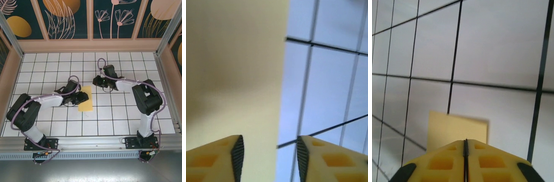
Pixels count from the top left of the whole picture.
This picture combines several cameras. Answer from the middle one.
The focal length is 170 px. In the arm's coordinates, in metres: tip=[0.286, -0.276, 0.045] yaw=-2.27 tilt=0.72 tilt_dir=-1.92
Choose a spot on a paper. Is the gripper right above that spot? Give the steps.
Paper: at (210, 64)
Spot straight below the gripper: (235, 118)
Error right in the picture ~ -0.017 m
Error up in the picture ~ 0.042 m
Picture right, in the arm's axes = (cos(yaw), sin(yaw)) = (cos(-2.27), sin(-2.27)) = (-0.644, -0.765)
Picture up, in the arm's axes = (-sin(yaw), cos(yaw)) = (0.765, -0.644)
Move = error right * picture right + error up * picture up = -0.017 * (-0.644, -0.765) + 0.042 * (0.765, -0.644) = (0.043, -0.014) m
Goal = tip + move = (0.286, -0.276) + (0.043, -0.014) = (0.329, -0.290) m
Length of the move = sqrt(0.043**2 + (-0.014)**2) = 0.045 m
Lined up (within 0.02 m)? 0.045 >= 0.02, so no
